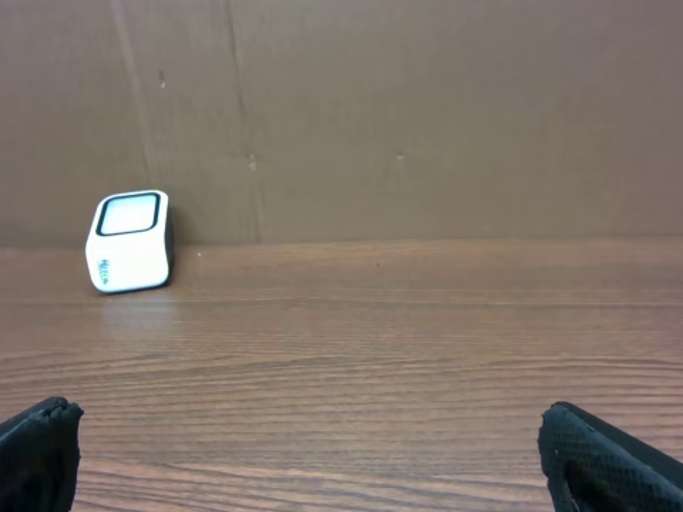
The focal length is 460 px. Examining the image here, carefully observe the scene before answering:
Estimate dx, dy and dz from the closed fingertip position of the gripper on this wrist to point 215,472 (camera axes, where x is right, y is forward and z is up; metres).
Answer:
(-0.080, 0.211, -0.112)

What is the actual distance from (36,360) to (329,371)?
28.4 centimetres

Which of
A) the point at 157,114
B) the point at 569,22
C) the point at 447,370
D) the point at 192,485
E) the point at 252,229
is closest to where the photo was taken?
the point at 192,485

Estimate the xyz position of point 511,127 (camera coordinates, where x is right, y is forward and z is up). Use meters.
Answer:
(0.204, 0.564, 0.155)

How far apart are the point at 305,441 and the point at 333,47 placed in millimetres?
433

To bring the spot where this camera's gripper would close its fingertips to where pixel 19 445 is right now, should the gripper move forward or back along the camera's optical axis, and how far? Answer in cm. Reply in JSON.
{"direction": "back", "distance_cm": 2.3}

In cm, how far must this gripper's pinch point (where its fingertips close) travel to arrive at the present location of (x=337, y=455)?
24.4

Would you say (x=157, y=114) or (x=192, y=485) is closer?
(x=192, y=485)

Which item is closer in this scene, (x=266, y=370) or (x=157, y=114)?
(x=266, y=370)

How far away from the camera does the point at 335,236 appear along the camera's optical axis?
2.119ft

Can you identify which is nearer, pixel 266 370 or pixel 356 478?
pixel 356 478

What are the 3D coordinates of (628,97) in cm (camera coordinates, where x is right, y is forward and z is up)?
(32.9, 54.0, 18.2)

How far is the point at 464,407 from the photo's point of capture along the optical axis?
1.153 feet

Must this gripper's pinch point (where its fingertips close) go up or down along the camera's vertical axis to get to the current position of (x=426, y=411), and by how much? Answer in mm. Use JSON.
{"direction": "down", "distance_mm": 83}

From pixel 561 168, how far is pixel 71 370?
0.586m

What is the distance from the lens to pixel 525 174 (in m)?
0.588

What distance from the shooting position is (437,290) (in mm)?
510

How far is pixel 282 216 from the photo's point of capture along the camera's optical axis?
639 millimetres

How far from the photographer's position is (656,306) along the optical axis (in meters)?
0.462

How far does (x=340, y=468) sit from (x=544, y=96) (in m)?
0.470

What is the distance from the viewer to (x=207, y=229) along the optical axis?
0.658 meters

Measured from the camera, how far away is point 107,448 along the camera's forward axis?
1.077 ft

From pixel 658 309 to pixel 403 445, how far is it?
12.16 inches

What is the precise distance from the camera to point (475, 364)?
15.56 inches

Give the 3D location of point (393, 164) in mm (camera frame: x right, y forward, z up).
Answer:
(66, 595, 117)

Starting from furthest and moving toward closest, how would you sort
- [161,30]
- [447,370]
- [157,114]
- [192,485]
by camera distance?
[157,114] > [161,30] > [447,370] > [192,485]

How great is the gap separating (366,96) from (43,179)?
18.77 inches
